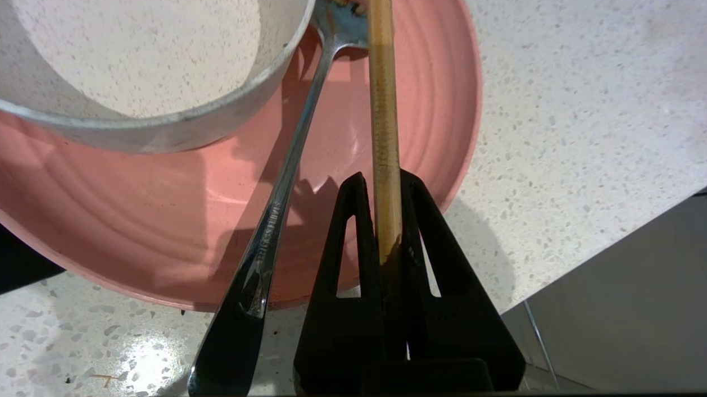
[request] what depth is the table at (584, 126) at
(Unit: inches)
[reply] 8.6 in
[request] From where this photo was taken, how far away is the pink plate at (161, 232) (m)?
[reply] 0.141 m
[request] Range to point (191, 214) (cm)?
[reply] 14.7 cm
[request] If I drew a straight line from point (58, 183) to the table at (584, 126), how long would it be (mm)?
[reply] 262 mm
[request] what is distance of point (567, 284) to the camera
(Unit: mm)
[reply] 593 mm
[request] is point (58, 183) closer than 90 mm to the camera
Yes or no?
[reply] no
